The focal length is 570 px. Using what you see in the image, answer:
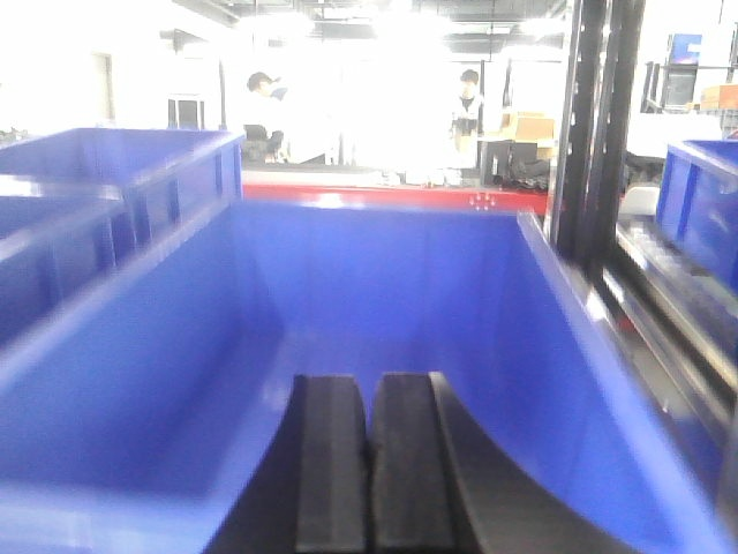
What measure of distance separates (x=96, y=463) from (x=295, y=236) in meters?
0.328

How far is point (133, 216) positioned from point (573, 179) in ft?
2.185

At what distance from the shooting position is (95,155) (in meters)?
1.114

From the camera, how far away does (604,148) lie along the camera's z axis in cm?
91.2

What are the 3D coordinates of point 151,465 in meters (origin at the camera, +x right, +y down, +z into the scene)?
(-0.176, 0.170, 0.469)

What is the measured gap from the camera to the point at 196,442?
1.661 feet

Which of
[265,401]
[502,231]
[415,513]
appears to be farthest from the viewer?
[502,231]

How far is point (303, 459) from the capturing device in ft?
0.279

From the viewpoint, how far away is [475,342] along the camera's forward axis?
67.3 cm

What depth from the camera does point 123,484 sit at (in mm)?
427

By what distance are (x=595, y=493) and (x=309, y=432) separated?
280 millimetres

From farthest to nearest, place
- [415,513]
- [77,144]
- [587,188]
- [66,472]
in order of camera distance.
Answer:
[77,144], [587,188], [66,472], [415,513]

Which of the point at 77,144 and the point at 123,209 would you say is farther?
the point at 77,144

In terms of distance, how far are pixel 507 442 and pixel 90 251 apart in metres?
0.465

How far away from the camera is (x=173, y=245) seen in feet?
1.701

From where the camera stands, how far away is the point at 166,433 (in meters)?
0.495

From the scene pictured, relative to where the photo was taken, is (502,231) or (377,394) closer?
(377,394)

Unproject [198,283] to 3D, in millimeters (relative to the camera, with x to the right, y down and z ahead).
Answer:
(-167, 25, 564)

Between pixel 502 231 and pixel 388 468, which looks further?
pixel 502 231

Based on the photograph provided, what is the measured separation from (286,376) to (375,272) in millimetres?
155

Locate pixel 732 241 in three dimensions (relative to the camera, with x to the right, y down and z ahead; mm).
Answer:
(526, -23, 831)

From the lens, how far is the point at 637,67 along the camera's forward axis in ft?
2.889

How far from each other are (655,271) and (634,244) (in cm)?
13.8
